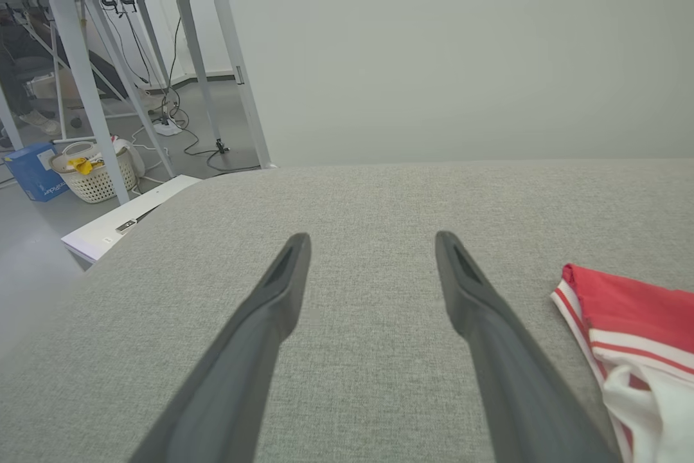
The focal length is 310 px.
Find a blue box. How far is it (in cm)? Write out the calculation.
Pixel: (42, 184)
Opposite edges: (25, 147), (49, 199)
Size in the image = √((49 − 25)² + (199 − 147)²) = 57 px
Physical size ≈ 19.3 cm
Distance from the camera = focal length × physical size / size in the image = 310 × 19.3 / 57 = 105.0 cm
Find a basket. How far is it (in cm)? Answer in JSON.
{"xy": [91, 185], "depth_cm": 101.3}
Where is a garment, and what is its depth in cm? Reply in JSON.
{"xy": [648, 326], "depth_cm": 16.5}
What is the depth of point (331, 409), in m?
0.165
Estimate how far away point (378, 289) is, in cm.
22.4
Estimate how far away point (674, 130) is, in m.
0.522
